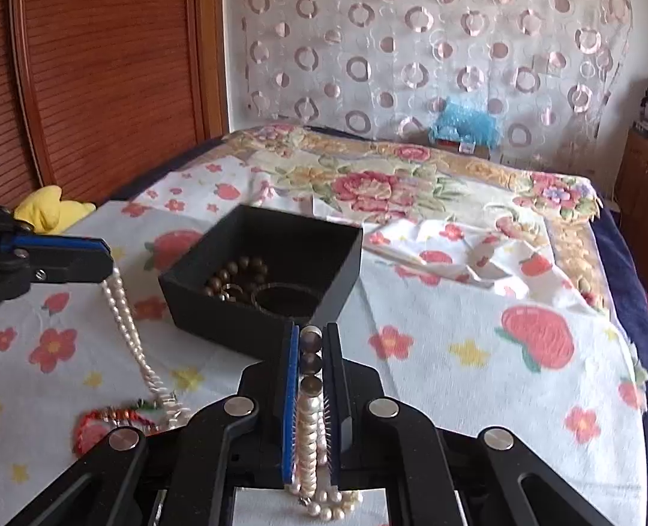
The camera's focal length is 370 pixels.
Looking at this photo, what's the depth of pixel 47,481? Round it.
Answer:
Roughly 0.17 metres
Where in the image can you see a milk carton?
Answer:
Not in frame
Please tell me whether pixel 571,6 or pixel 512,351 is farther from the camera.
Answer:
Pixel 571,6
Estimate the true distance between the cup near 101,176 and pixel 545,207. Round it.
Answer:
No cup in view
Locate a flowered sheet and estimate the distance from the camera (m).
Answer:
462,379, 0.26 metres
